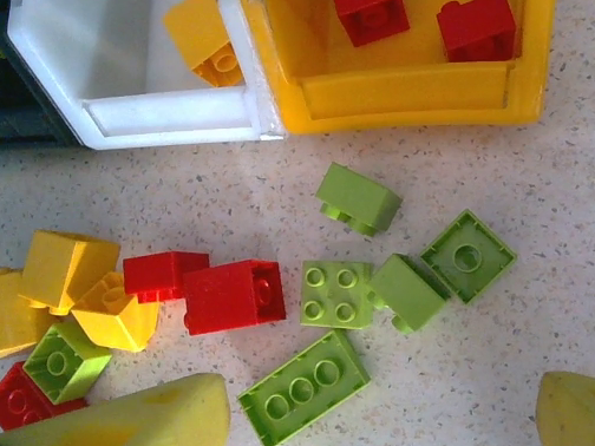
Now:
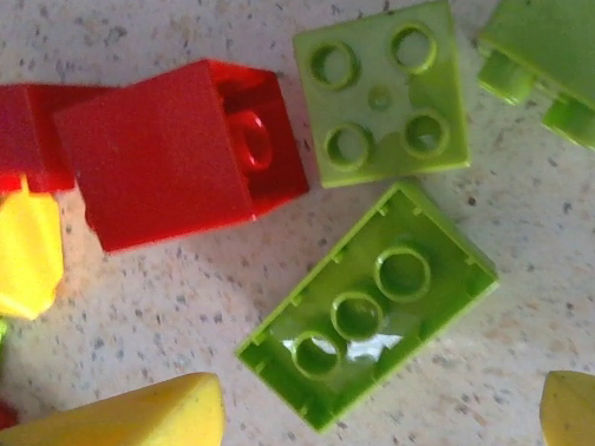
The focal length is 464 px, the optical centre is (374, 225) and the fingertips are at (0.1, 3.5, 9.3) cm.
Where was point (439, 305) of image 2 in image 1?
[340, 392]
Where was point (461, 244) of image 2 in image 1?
[355, 365]
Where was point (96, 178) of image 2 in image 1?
[194, 301]
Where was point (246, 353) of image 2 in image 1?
[242, 399]
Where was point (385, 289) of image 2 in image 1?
[317, 379]
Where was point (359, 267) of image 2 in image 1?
[308, 365]
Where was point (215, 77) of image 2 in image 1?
[252, 266]
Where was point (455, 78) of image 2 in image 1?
[360, 293]
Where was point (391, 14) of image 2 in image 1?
[342, 263]
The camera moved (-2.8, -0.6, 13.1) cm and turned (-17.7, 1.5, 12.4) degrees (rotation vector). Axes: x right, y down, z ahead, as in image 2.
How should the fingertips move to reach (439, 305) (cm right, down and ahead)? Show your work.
Match in image 1: (340, 392)
Lens distortion: small
Without the rotation = (340, 392) rotated by (17.7, -1.5, -12.4) degrees = (350, 248)
Disparity in x = 350 − 439 = -89 px
Pixels from centre = 350 − 374 = -24 px
Depth = (focal length × move right − pixels from centre × move ahead) / disparity = (464 × (-2.8) − (-24) × 13.1) / (-89) = (-1299.2 − (-314.4)) / (-89) = -984.8 / (-89) = 11.1 cm
Right of the camera = (x − centre x) × depth / focal length = (439 − 374) × 11.1 / 464 = 1.6 cm
Down from the camera = (y − centre y) × depth / focal length = (305 − 225) × 11.1 / 464 = 1.9 cm
Offset = (right, down, depth) − fingertips = (1.6, 1.9, 11.1) − (0.1, 3.5, 9.3) = (1.5, -1.6, 1.8) cm
Would the fingertips close on that exact spot? no
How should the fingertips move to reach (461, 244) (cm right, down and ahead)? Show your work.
Match in image 1: (355, 365)
Lens distortion: small
Without the rotation = (355, 365) rotated by (17.7, -1.5, -12.4) degrees = (358, 221)
Disparity in x = 358 − 461 = -103 px
Pixels from centre = 358 − 374 = -16 px
Depth = (focal length × move right − pixels from centre × move ahead) / disparity = (464 × (-2.8) − (-16) × 13.1) / (-103) = (-1299.2 − (-209.6)) / (-103) = -1089.6 / (-103) = 10.6 cm
Right of the camera = (x − centre x) × depth / focal length = (461 − 374) × 10.6 / 464 = 2.0 cm
Down from the camera = (y − centre y) × depth / focal length = (244 − 225) × 10.6 / 464 = 0.4 cm
Offset = (right, down, depth) − fingertips = (2.0, 0.4, 10.6) − (0.1, 3.5, 9.3) = (1.9, -3.1, 1.3) cm
Would the fingertips close on that exact spot? no
